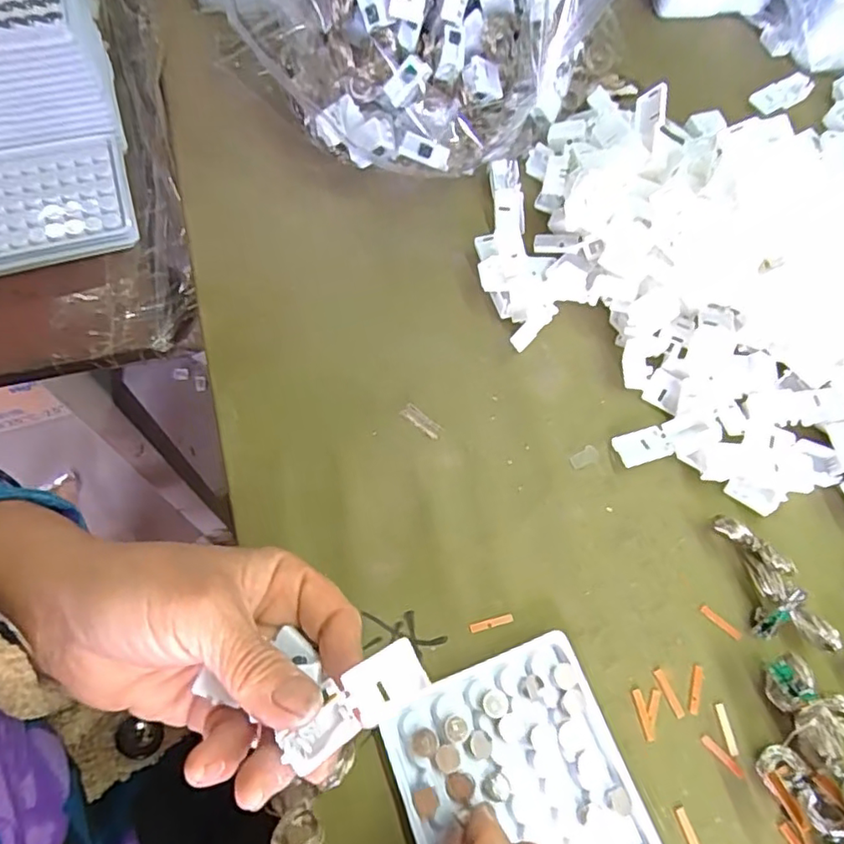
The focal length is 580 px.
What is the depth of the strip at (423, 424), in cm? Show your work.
Endpoints: (403, 408), (440, 436)
Physical size ≈ 2.5 cm
Size in the image = √((440 − 403)² + (436 − 408)²) = 46 px
Distance = focal length × physical size / size in the image = 580 × 2.5 / 46 = 31.5 cm
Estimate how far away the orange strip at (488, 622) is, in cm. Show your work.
Endpoints: (469, 629), (513, 617)
Physical size ≈ 2.2 cm
Size in the image = √((513 − 469)² + (629 − 617)²) = 46 px
Distance = focal length × physical size / size in the image = 580 × 2.2 / 46 = 27.7 cm
